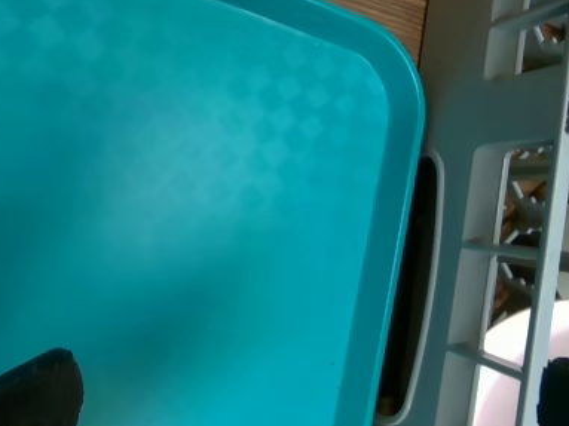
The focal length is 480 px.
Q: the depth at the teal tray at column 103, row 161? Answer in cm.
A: Roughly 22.9 centimetres from the viewpoint.
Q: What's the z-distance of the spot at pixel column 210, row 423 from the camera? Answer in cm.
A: Its depth is about 25.0 centimetres.
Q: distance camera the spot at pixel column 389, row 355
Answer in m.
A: Somewhere near 0.279 metres.
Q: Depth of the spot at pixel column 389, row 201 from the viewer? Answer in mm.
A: Somewhere near 279 millimetres.
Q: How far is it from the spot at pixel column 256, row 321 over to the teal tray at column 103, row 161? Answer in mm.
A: I'd say 111 millimetres.
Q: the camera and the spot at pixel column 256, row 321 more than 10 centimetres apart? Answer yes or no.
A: Yes
